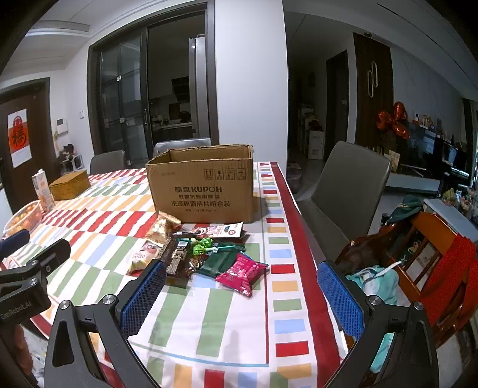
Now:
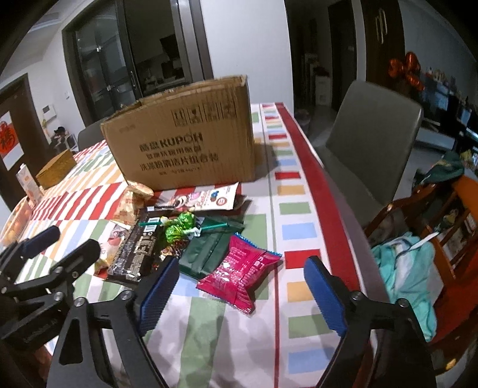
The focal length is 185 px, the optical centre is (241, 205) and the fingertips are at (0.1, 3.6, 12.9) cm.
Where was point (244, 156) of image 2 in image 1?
[247, 206]
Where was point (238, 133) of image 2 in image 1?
[245, 190]
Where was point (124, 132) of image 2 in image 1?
[165, 175]
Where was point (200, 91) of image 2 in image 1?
[225, 159]
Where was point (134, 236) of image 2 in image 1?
[170, 248]
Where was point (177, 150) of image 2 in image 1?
[202, 196]
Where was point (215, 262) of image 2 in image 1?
[227, 267]
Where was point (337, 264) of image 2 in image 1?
[304, 273]
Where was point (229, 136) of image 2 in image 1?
[239, 191]
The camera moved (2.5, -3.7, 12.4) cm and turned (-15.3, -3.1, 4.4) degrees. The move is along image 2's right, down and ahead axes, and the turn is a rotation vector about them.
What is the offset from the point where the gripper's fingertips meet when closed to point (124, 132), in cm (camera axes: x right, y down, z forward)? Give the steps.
In image 1: (165, 175)
Lens distortion: too large to triangulate
Estimated depth ≈ 21.6 cm
Right of the camera ≈ -17.3 cm
Down from the camera ≈ -10.8 cm
From the fingertips = (right, down, depth) − fingertips = (-17.3, -10.8, 21.6) − (0.1, 3.6, 12.9) = (-17.4, -14.4, 8.7) cm
Between the fingers? no
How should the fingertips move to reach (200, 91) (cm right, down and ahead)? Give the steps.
In image 1: (225, 159)
Lens distortion: too large to triangulate
Estimated depth ≈ 18.2 cm
Right of the camera ≈ -4.8 cm
Down from the camera ≈ -13.4 cm
From the fingertips = (right, down, depth) − fingertips = (-4.8, -13.4, 18.2) − (0.1, 3.6, 12.9) = (-4.9, -17.0, 5.3) cm
Between the fingers? no
